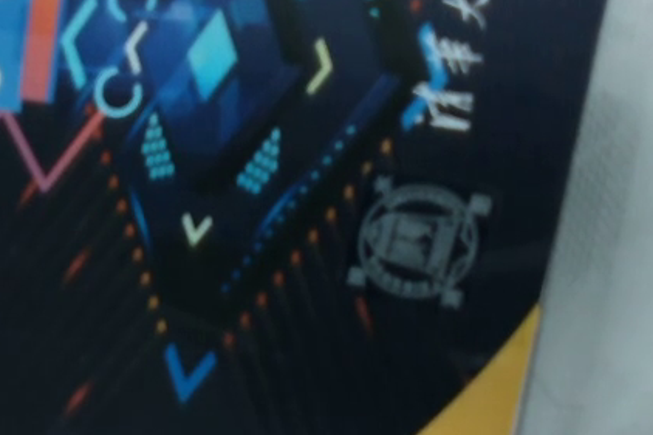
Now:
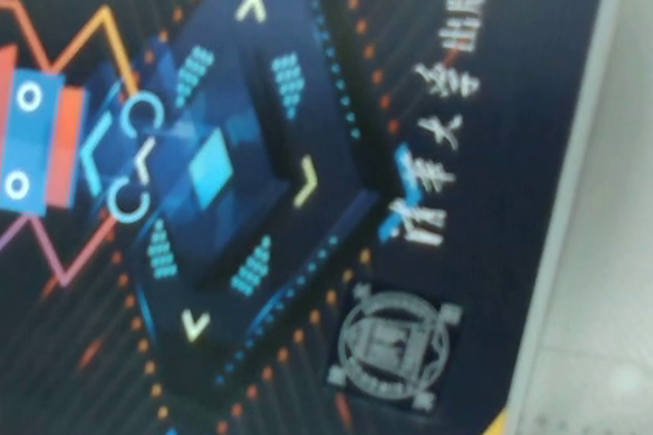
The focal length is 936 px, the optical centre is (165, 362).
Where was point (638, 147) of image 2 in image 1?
out of view
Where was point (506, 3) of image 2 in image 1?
out of view
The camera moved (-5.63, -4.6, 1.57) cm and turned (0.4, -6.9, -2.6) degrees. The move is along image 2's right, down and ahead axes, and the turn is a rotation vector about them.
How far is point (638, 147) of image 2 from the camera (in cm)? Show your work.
Match in image 1: out of view, so can't triangulate
Estimated depth ≈ 12.7 cm
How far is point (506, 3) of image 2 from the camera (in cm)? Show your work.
Match in image 1: out of view, so can't triangulate
Estimated depth ≈ 10.6 cm
